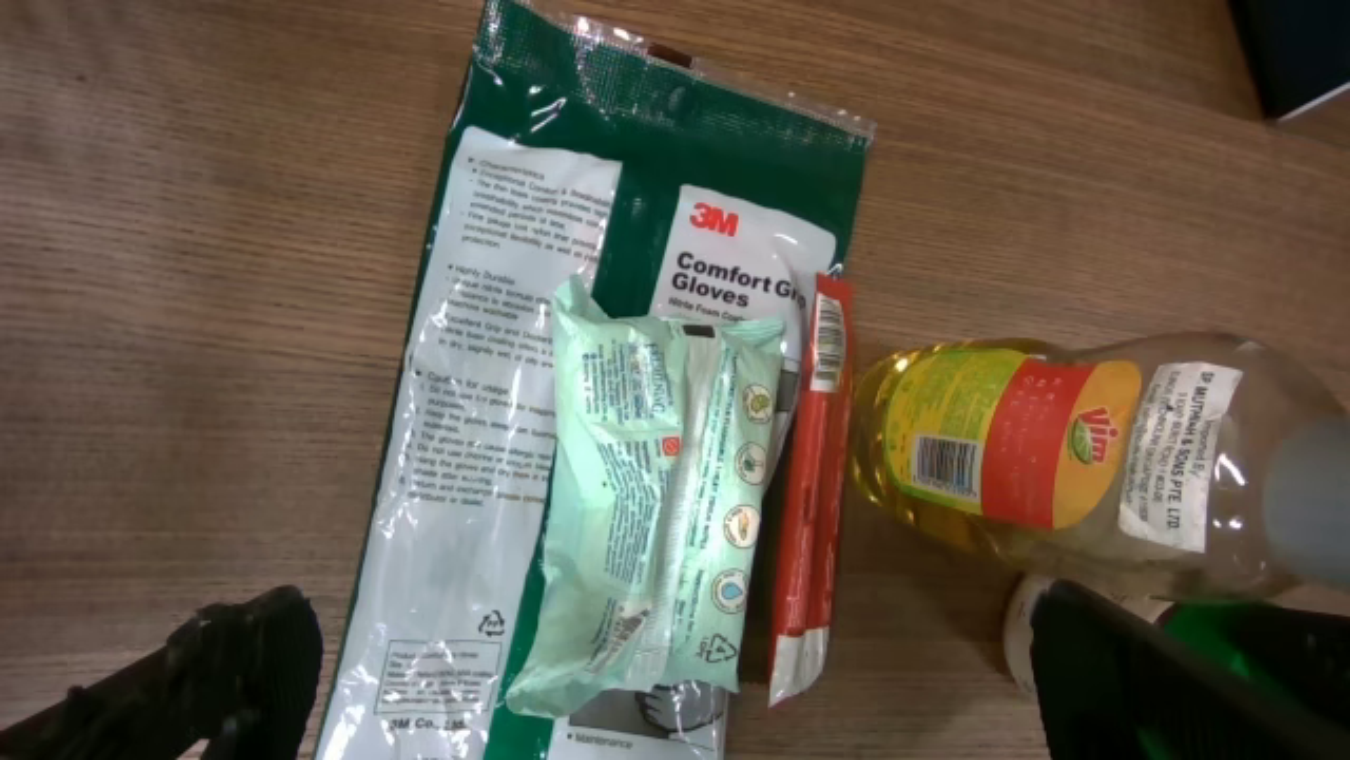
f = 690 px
At its longest, the slim red packet measures roughly 14 cm.
Checking the slim red packet against the pale green wipes pack at (x=667, y=381), the farther from the camera turns out to be the slim red packet.
